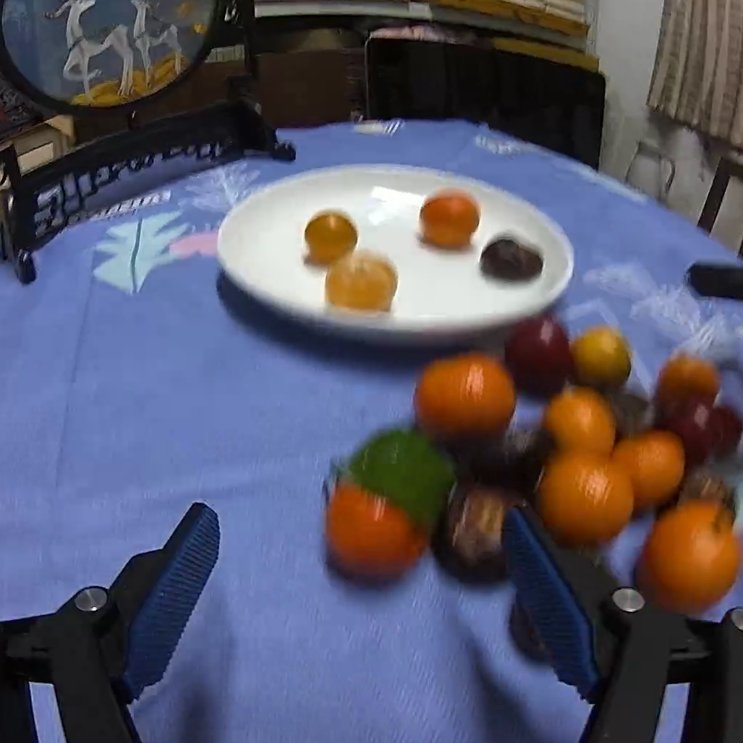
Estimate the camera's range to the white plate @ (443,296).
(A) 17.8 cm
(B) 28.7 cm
(B)
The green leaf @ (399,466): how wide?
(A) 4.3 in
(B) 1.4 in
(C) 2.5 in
(B)
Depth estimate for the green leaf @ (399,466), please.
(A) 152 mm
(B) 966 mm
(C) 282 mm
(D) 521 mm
(A)
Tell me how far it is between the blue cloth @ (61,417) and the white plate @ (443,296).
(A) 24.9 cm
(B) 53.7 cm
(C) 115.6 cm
(A)
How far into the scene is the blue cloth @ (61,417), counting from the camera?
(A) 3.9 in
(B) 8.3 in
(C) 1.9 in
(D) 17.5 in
(B)
